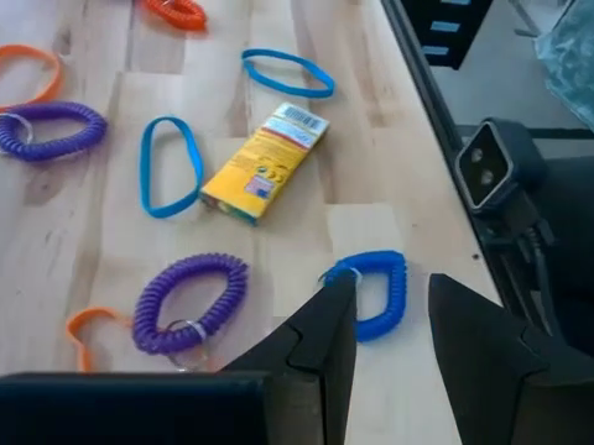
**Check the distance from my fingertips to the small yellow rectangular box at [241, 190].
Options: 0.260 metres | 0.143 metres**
0.143 metres

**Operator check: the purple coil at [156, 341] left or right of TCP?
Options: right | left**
left

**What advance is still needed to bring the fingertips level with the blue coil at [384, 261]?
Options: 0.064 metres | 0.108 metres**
0.108 metres

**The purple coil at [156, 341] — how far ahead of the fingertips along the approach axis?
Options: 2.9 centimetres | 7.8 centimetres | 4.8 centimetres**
4.8 centimetres

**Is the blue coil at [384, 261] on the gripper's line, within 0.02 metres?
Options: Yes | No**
No

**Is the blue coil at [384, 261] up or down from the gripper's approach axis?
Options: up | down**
down

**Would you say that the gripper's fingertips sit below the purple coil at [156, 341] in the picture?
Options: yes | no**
no

